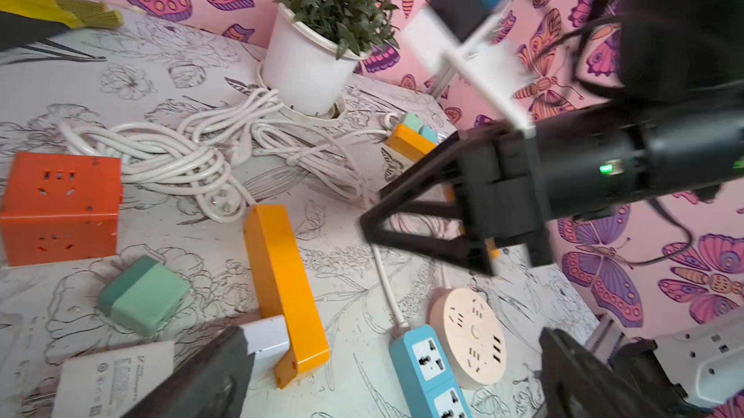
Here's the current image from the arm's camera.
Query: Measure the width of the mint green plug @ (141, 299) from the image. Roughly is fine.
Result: 5 centimetres
